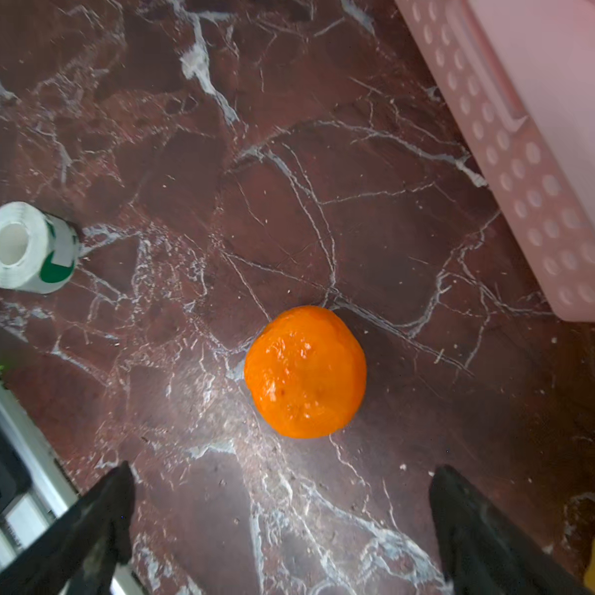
To slide the white tape roll to the nearest side edge of the photo, which way should it move, right or left? left
If a zoomed-in crop is centered on the white tape roll and I want it on the orange @ column 305, row 362 instead, which way do I slide the crop, left or right? right
